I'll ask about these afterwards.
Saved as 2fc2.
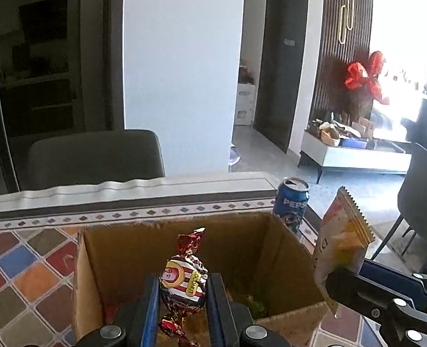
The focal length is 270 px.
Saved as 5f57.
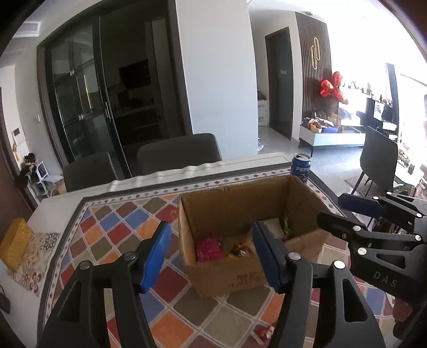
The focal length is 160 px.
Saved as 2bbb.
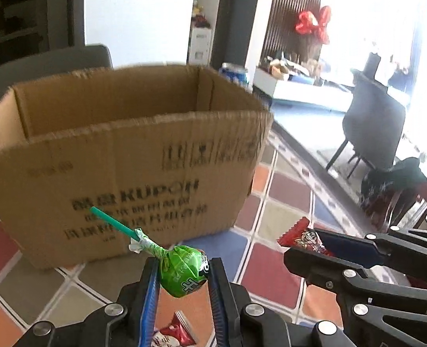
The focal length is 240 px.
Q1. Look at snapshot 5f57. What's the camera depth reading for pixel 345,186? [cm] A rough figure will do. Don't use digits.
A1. One hundred forty-nine centimetres

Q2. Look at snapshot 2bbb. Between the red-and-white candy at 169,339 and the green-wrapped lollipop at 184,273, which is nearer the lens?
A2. The green-wrapped lollipop

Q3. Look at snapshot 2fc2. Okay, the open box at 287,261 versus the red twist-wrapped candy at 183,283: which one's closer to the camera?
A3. The red twist-wrapped candy

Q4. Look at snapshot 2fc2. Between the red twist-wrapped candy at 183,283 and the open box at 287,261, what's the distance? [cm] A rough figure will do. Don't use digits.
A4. Twenty-three centimetres

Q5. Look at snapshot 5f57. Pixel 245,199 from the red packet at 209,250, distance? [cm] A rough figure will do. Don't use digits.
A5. Twelve centimetres

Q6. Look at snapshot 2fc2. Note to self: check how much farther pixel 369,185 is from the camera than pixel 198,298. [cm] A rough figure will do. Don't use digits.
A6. Two hundred forty-two centimetres

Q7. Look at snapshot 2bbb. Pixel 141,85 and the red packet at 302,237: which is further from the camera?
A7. Pixel 141,85

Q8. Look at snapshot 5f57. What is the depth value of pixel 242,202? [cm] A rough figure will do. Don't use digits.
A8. Thirty-two centimetres

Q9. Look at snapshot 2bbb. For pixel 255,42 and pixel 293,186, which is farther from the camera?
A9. Pixel 255,42

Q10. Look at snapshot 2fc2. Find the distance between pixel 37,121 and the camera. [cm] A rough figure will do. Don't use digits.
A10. Two hundred seventy-seven centimetres

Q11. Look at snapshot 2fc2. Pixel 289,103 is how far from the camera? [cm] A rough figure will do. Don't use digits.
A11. Two hundred ninety-nine centimetres

